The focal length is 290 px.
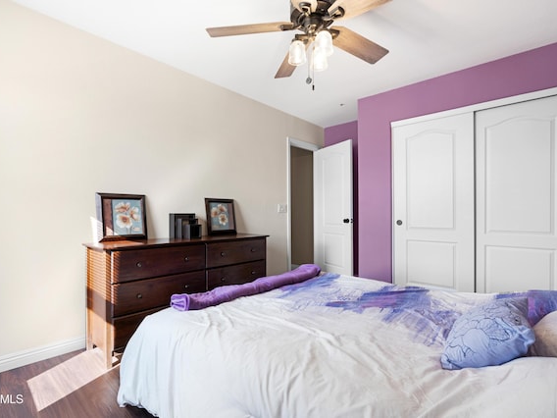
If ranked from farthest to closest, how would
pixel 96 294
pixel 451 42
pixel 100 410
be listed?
1. pixel 451 42
2. pixel 96 294
3. pixel 100 410

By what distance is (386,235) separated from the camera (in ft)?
11.6

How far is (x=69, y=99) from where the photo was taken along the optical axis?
2.19 meters

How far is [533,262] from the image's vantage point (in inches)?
106

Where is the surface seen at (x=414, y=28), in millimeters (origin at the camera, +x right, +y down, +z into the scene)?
(1057, -1405, 2315)

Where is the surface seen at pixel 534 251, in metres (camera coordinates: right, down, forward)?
(2.29, 0.38, 2.70)

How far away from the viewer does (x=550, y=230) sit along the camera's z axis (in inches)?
103

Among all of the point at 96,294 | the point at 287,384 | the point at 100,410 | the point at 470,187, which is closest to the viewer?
the point at 287,384

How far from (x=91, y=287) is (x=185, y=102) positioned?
1.92m

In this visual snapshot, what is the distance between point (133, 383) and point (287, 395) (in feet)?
3.18

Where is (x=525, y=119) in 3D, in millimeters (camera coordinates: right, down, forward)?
(2243, -818, 2742)

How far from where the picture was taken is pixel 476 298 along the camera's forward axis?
1662 millimetres

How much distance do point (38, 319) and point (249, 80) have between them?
2829mm

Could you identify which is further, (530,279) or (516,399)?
(530,279)

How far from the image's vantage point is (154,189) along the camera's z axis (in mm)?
2694

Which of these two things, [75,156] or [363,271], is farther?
[363,271]

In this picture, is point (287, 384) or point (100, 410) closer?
point (287, 384)

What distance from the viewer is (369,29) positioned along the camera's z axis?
2300mm

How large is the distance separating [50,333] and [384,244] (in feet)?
11.0

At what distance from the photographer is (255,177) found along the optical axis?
3706mm

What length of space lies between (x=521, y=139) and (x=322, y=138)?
261cm

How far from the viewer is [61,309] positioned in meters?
2.14

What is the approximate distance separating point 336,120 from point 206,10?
2.81m
